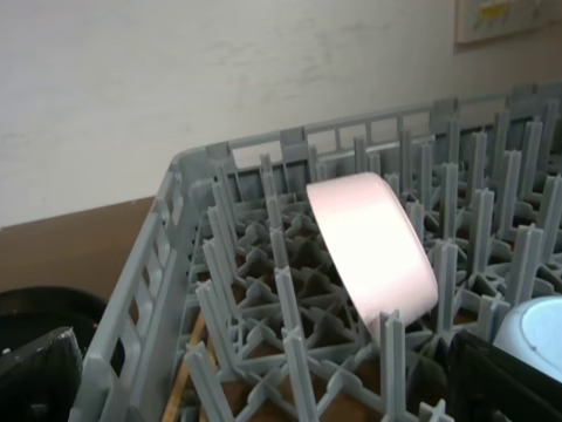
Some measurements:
Looking through the camera, the surface at <512, 238> is about 36.9 cm away.
The z-distance from the camera to the surface at <548, 20> is 57.5 cm.
Weighing the surface at <233, 181> against the surface at <189, 271> for camera distance, the nearer is the surface at <189, 271>.
In this image, the depth of the surface at <216, 334> is roughly 27.1 cm.
The distance separating the surface at <216, 334> and the surface at <548, 20> is roughly 64.7 cm.
The surface at <512, 238> lies at a distance from the surface at <233, 181> of about 31.2 cm.
